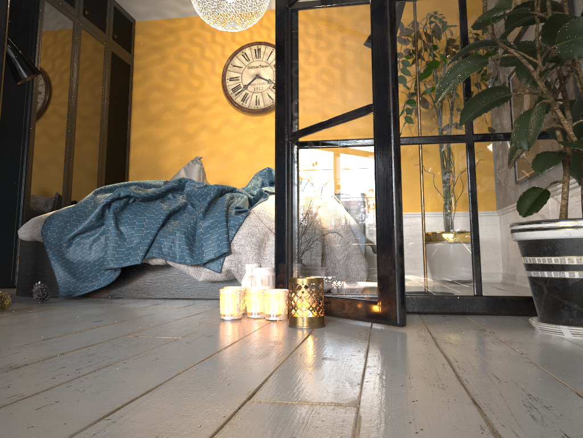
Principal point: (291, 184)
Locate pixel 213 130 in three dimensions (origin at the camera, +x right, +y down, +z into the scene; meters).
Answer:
(-0.76, -0.53, 4.90)

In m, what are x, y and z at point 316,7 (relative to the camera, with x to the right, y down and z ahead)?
(0.09, -0.65, 1.86)

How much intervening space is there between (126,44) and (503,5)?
451 centimetres

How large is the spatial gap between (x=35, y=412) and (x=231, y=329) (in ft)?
2.59

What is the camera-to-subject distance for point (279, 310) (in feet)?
5.22

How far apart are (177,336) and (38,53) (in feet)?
10.4

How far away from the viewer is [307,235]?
5.89 feet

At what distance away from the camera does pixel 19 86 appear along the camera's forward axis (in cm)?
365

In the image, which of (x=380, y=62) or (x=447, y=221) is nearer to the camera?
(x=380, y=62)

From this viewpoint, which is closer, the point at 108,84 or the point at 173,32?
the point at 108,84

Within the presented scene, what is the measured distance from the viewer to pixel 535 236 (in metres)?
1.32

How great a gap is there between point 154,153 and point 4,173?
1578mm

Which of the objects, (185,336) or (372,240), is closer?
(185,336)

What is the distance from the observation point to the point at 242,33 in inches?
197

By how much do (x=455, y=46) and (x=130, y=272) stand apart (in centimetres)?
185

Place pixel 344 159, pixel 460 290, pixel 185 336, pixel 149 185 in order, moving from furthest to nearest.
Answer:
1. pixel 149 185
2. pixel 460 290
3. pixel 344 159
4. pixel 185 336

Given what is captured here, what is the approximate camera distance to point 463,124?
1551 millimetres

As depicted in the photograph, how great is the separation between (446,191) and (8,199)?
10.0ft

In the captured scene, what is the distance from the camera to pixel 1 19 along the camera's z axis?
228cm

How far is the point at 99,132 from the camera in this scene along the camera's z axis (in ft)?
14.6

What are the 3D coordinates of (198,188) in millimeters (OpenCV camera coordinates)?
(-506, 22, 2739)

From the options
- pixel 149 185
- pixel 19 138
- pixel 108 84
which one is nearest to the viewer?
pixel 149 185

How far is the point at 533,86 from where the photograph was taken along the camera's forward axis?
141 cm
